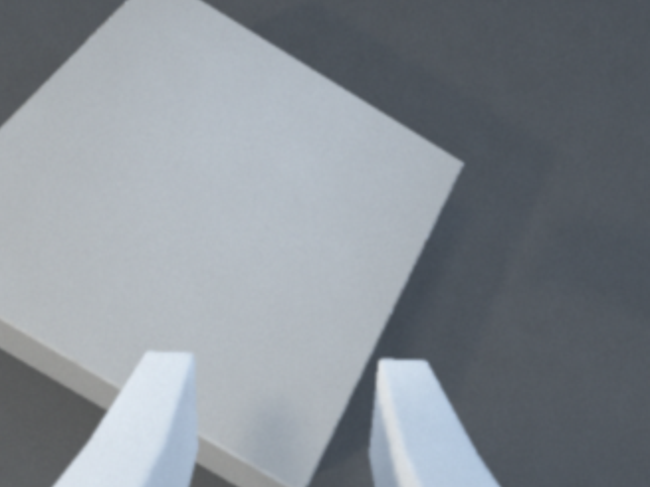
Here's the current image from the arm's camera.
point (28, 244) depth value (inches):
6.2
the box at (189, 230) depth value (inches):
6.8
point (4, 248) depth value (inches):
6.1
